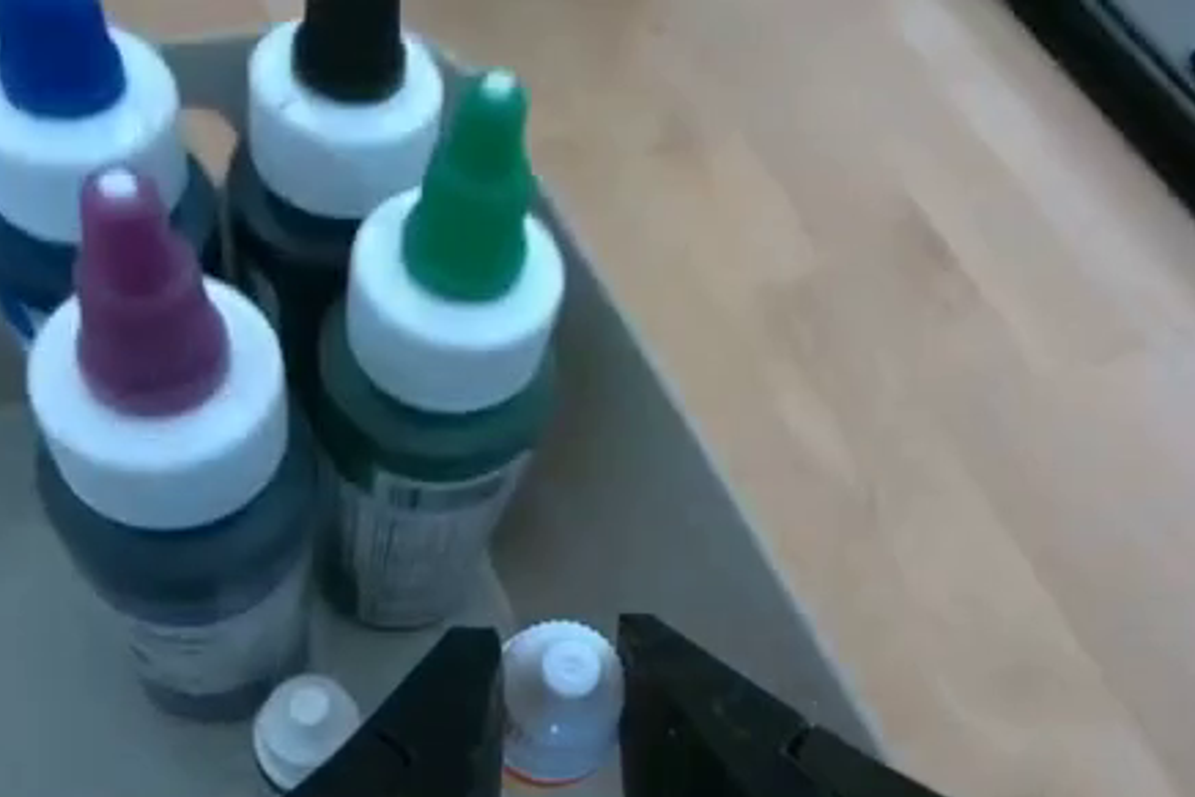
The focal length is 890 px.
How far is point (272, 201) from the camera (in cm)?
12.5
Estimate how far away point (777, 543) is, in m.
0.220
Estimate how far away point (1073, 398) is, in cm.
26.5
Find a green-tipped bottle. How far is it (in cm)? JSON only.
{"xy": [472, 247], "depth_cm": 9.8}
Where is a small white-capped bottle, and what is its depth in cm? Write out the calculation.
Location: (308, 718)
Endpoints: (259, 766), (340, 685)
Apparent span = sqrt((340 - 259)^2 + (766 - 685)^2) = 115 px
True span ≈ 1.8 cm
Distance = focal length * true span / apparent span = 890 * 1.8 / 115 = 13.9 cm
